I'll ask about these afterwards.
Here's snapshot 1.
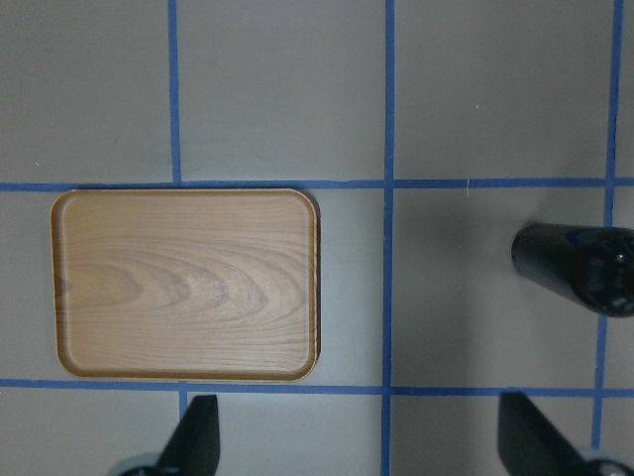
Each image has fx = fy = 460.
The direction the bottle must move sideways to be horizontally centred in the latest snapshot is left.
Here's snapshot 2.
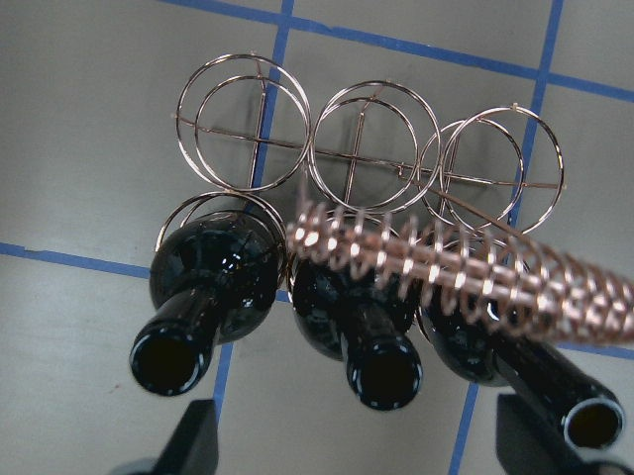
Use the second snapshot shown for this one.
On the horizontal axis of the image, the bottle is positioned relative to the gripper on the left.
